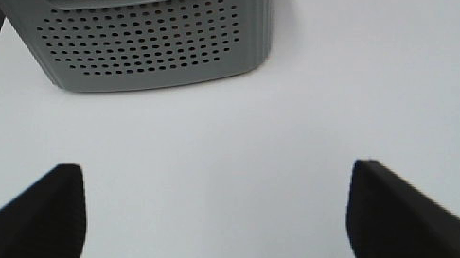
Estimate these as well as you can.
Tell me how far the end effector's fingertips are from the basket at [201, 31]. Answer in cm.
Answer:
Around 29.0 centimeters.
